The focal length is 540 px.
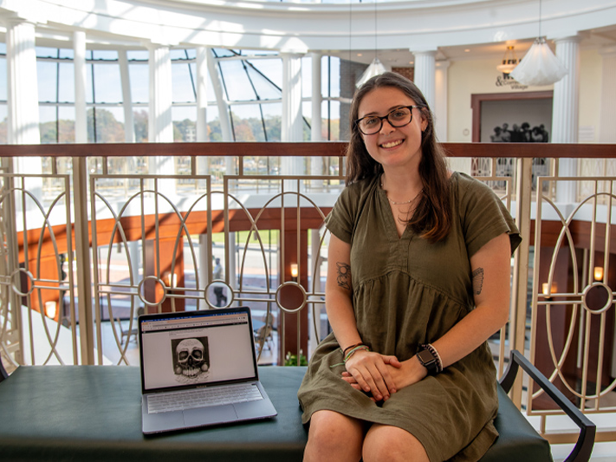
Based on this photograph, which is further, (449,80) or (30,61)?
(449,80)

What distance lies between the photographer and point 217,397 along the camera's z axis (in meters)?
1.61

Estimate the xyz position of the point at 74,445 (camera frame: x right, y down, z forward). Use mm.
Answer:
(-614, 566, 1402)

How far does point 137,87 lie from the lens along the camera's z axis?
40.3 ft

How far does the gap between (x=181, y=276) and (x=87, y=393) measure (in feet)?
27.6

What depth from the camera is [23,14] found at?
710 centimetres

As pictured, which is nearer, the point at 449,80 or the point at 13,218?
the point at 13,218

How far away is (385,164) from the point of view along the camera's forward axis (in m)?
1.51

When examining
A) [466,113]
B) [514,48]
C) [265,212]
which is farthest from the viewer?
[466,113]

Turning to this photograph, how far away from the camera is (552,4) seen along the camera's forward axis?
28.4ft

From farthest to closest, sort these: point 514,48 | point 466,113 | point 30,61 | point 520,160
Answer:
1. point 466,113
2. point 514,48
3. point 30,61
4. point 520,160

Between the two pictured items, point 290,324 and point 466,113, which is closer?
point 290,324

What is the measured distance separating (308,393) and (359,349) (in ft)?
0.59

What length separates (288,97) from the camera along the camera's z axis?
33.8 ft

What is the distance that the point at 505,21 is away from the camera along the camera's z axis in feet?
30.0

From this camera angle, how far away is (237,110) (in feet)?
40.1

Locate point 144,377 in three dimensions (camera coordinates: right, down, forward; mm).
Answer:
(-502, 449, 1636)

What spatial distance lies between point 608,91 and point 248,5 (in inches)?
280

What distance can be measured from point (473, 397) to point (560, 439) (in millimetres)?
980

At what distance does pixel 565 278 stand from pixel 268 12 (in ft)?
22.9

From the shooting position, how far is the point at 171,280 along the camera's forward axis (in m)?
2.36

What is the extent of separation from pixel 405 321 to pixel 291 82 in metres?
9.34

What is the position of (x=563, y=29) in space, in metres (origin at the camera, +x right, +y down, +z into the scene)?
(4.08, -3.22, 8.68)
